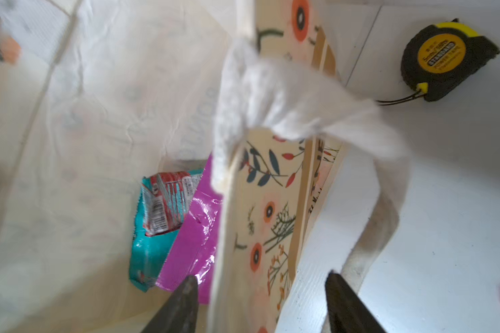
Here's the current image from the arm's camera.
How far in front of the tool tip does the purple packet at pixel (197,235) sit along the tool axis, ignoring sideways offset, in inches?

around 3.8in

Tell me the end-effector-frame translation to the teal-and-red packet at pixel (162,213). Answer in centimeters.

left by 10.7cm, down by 7.4cm, forward by 13.3cm

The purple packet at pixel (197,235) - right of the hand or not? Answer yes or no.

no

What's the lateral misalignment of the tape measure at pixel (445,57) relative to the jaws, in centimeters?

right by 19.7cm

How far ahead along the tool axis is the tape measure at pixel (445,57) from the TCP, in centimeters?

around 19.6cm

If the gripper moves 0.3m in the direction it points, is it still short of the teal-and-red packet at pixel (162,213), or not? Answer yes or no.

no

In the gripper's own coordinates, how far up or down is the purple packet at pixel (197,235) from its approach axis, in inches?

down by 2.7in

